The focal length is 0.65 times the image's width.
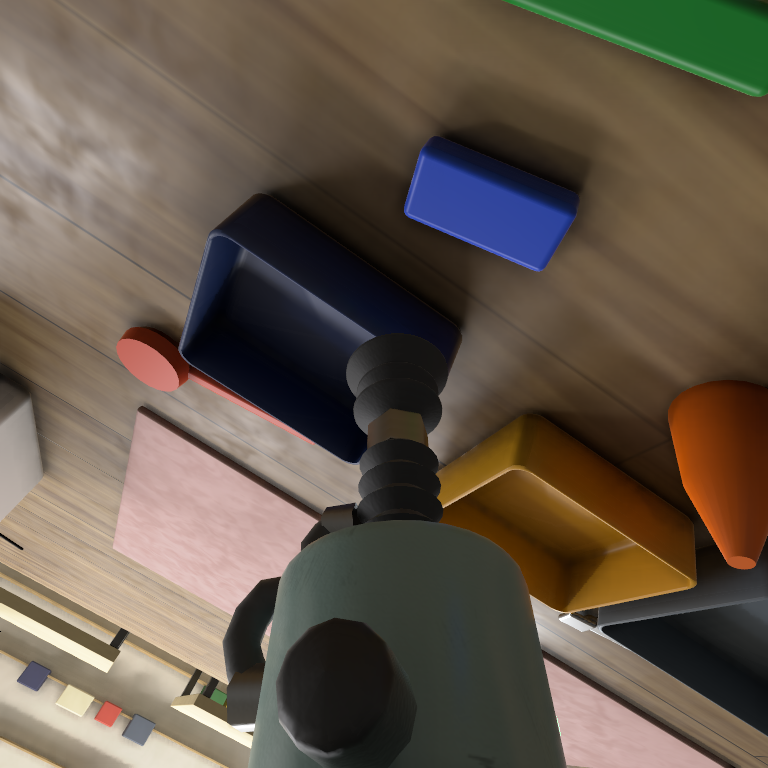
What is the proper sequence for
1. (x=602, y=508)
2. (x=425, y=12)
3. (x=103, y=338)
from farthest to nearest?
1. (x=103, y=338)
2. (x=602, y=508)
3. (x=425, y=12)

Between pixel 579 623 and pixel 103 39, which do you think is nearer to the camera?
pixel 103 39

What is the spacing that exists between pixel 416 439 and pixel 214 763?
19.555 feet

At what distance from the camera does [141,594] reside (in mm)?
1133

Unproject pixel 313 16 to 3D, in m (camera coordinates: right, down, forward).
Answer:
(-0.028, -0.148, 0.205)

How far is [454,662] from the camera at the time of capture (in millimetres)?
57

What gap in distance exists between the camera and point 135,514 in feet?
2.35

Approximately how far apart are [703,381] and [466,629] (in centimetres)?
25.1

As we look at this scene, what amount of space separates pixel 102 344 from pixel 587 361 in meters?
0.39

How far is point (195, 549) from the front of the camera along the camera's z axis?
731 mm

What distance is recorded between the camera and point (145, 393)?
47.5 cm

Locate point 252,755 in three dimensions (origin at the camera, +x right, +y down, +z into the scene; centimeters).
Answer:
(-1.6, 4.4, 6.0)

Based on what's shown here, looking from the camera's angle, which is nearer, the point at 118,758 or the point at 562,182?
the point at 562,182

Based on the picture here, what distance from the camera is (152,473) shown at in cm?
58.7

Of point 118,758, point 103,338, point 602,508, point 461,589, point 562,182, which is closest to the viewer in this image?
point 461,589

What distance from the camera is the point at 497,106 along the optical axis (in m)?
0.20

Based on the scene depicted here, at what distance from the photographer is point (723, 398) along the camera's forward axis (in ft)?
0.81

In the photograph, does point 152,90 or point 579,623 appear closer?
point 152,90

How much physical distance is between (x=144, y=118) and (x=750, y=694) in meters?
0.60

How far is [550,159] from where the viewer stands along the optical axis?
0.691ft

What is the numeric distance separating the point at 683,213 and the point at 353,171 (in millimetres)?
146

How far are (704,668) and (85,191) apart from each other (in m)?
0.58

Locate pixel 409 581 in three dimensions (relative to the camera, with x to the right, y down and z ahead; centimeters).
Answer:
(0.3, 2.5, 6.4)
